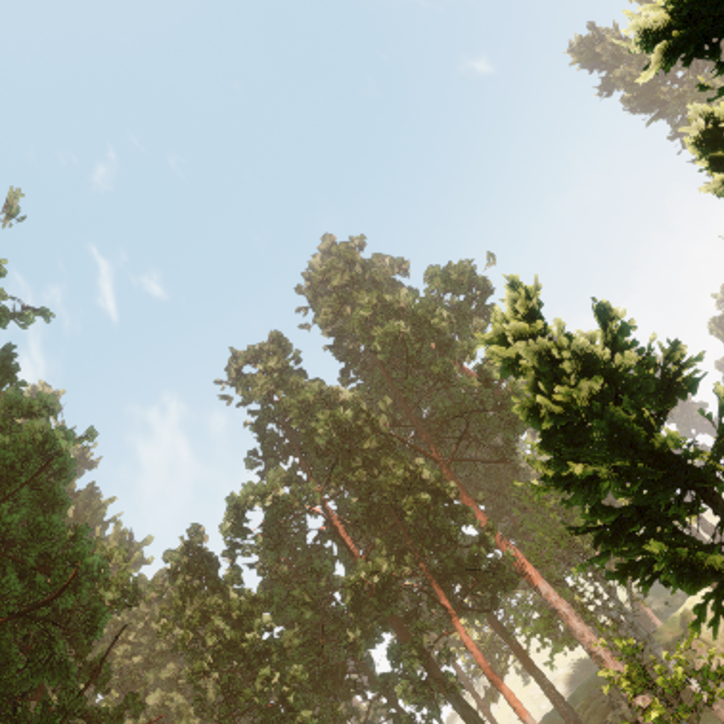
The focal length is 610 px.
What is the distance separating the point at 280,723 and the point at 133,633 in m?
27.0

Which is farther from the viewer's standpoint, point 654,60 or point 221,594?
point 221,594

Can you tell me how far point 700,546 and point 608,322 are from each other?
16.2 feet

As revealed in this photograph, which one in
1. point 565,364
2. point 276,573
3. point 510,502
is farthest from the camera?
point 510,502

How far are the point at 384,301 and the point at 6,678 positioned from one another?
32042 millimetres

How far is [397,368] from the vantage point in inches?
1977

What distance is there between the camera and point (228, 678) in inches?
1173

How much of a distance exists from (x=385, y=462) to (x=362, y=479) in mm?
1644

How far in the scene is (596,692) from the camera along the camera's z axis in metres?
49.0

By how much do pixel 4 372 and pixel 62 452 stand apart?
7503 mm

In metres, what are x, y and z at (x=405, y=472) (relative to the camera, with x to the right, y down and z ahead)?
(2.37, 5.76, 33.80)

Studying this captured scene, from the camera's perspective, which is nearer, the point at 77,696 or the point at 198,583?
the point at 77,696

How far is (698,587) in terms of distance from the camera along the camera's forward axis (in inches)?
407

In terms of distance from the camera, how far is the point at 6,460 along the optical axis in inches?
865

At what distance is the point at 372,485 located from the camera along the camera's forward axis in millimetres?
36416

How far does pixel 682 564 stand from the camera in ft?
33.4

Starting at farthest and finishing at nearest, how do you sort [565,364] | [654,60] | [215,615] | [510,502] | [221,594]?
[510,502]
[221,594]
[215,615]
[565,364]
[654,60]

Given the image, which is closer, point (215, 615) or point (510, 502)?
point (215, 615)

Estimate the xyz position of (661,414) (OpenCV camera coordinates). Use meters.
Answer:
(6.65, 1.10, 13.69)

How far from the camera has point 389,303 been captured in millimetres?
48213

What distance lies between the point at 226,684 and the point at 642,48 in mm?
31799

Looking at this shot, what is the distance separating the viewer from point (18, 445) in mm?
22611

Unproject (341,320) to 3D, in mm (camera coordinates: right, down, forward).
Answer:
(-2030, -4610, 64506)
